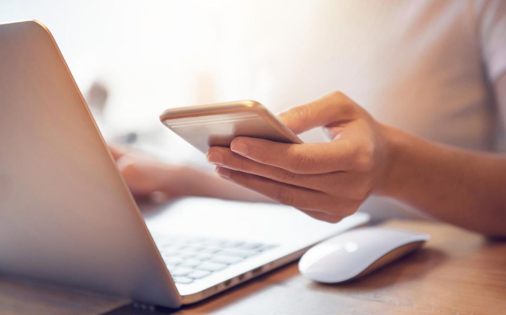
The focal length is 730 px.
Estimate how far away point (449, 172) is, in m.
0.66
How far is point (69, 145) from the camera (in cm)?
46.7
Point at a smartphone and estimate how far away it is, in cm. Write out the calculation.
Pixel: (226, 123)
Edge pixels: (159, 119), (301, 140)
Size in pixels = √((301 - 159)² + (140 - 119)²) = 144 px
Real size ≈ 9.5 cm
Distance from the camera = focal length × real size / size in pixels = 730 × 9.5 / 144 = 48.2 cm
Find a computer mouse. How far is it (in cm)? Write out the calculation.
Pixel: (358, 253)
Edge pixels: (299, 269), (427, 234)
Size in pixels = √((427 - 299)² + (269 - 234)²) = 133 px
Real size ≈ 10.6 cm
Distance from the camera = focal length × real size / size in pixels = 730 × 10.6 / 133 = 58.2 cm
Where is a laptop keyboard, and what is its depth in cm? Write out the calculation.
Pixel: (203, 256)
Edge pixels: (163, 259), (276, 245)
Size in pixels = √((276 - 163)² + (259 - 245)²) = 114 px
Real size ≈ 9.4 cm
Distance from the camera = focal length × real size / size in pixels = 730 × 9.4 / 114 = 60.2 cm
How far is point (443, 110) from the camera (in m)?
0.86
